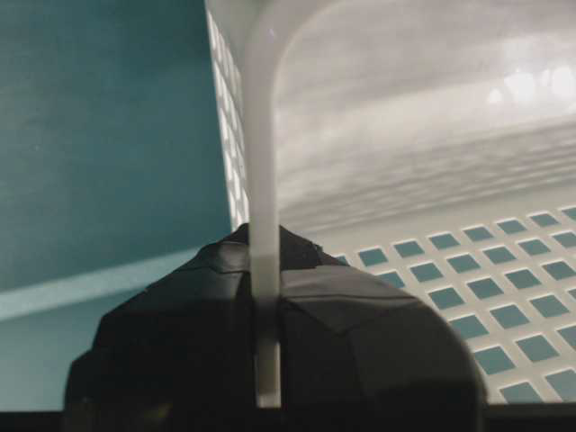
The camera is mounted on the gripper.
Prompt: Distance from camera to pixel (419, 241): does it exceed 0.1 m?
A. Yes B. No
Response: A

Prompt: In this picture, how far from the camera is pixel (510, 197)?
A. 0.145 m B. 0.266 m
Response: B

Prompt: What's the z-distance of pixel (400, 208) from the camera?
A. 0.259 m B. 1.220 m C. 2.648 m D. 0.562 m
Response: A

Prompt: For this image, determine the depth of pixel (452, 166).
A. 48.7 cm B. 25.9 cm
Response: B

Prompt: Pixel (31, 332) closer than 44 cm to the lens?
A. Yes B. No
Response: A

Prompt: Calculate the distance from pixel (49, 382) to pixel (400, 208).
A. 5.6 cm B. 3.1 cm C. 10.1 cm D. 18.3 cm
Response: D

